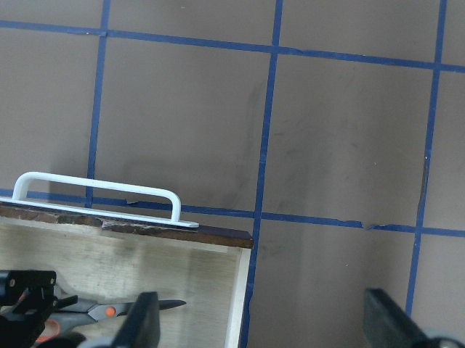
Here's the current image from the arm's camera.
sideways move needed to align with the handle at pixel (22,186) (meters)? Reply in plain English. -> I need to move sideways to line up with the handle at pixel (22,186), and the move is 0.225 m to the left.
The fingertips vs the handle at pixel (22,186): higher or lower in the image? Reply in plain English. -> In the image, the fingertips appear lower than the handle at pixel (22,186).
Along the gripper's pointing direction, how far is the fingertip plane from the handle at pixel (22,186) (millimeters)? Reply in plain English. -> The along-axis distance from the fingertips to the handle at pixel (22,186) works out to 180 mm.
